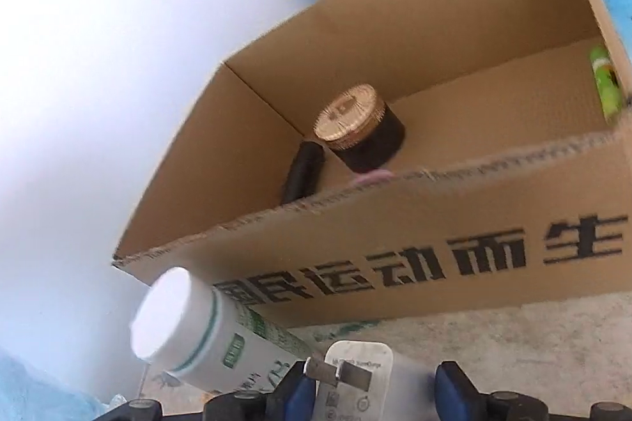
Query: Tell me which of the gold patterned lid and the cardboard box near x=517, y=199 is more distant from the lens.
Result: The gold patterned lid
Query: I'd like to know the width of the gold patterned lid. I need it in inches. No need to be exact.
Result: 2 in
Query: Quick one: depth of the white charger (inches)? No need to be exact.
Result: 5 in
